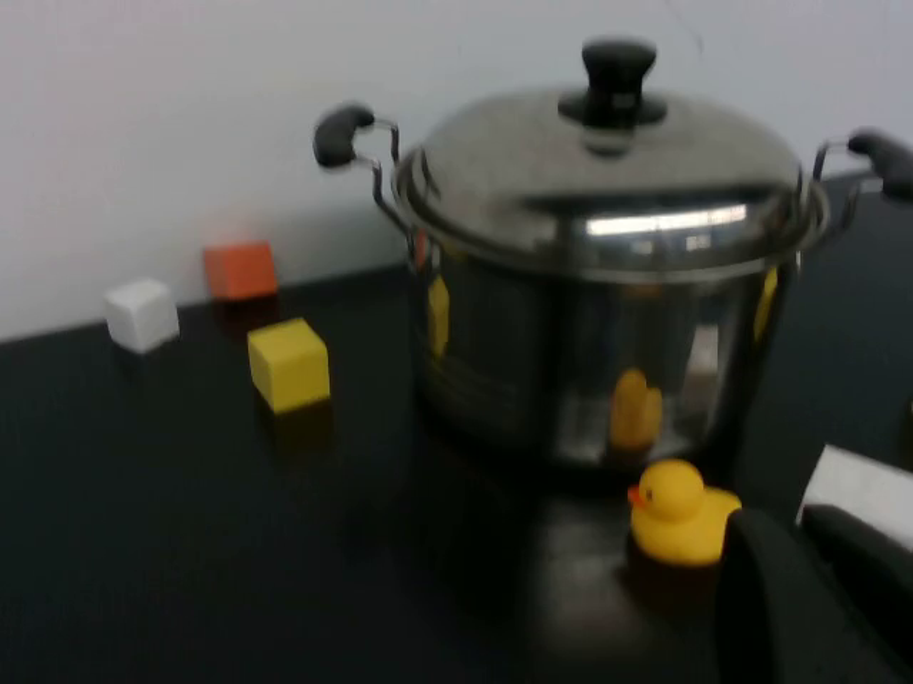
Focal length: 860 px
Query: xyz of the lid relative to the camera, in millimetres, axes x right, y down, z forward.
Result: (72, -82, 399)
